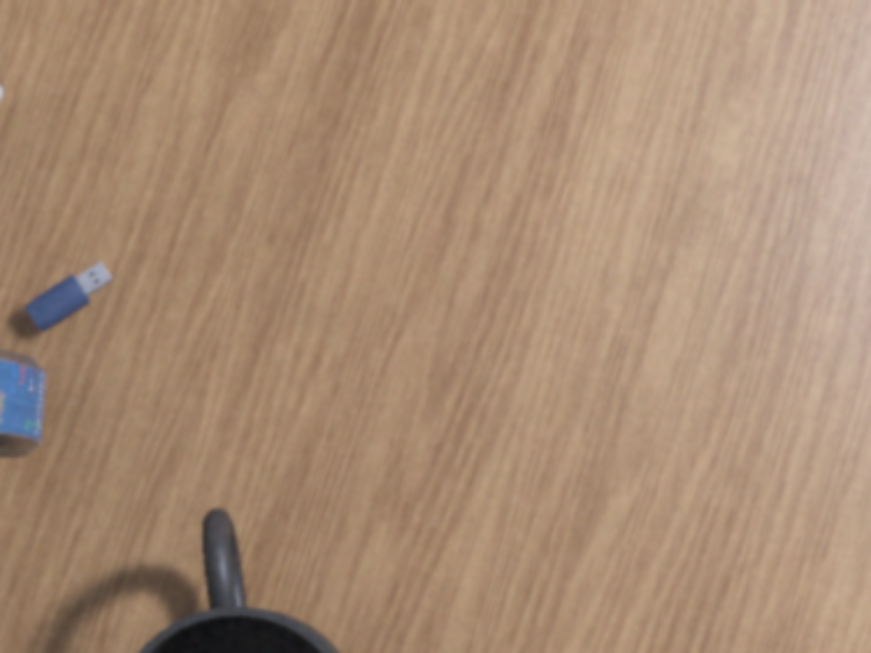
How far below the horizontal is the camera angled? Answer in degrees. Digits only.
81
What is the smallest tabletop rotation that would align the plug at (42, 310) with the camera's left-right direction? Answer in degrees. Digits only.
34
